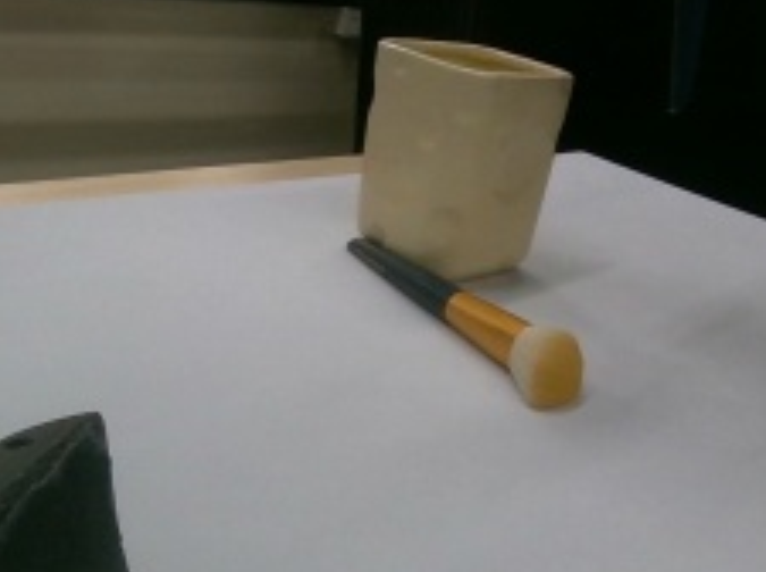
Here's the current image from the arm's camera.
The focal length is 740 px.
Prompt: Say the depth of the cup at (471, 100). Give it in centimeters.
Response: approx. 34.1 centimeters

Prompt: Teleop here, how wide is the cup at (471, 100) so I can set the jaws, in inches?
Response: approx. 3.9 inches

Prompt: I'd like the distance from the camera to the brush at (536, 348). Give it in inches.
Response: approx. 12.0 inches

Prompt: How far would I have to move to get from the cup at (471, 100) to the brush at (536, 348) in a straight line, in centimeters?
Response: approx. 12.5 centimeters

